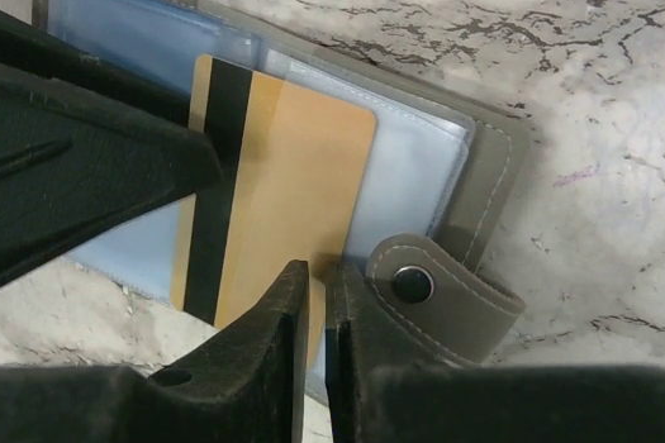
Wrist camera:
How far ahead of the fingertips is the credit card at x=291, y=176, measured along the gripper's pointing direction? About 22 millimeters along the axis.
